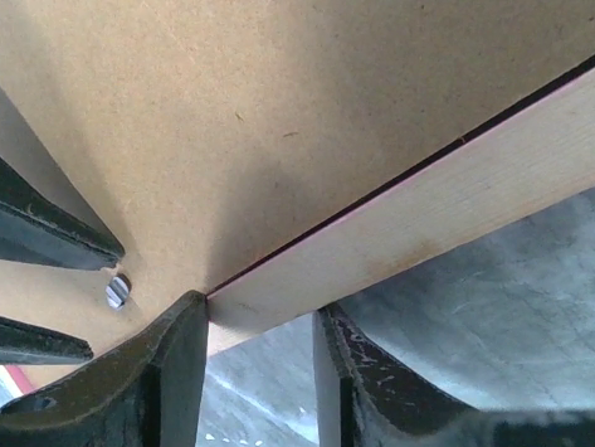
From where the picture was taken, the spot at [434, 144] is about 9.6 centimeters away.
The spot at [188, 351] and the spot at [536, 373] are 7.8 centimeters apart.
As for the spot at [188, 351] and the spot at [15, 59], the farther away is the spot at [15, 59].
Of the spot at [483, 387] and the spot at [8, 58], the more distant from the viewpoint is the spot at [8, 58].
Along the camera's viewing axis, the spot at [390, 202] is 10.4 centimeters out.
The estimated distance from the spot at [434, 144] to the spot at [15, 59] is 13.4 centimeters.
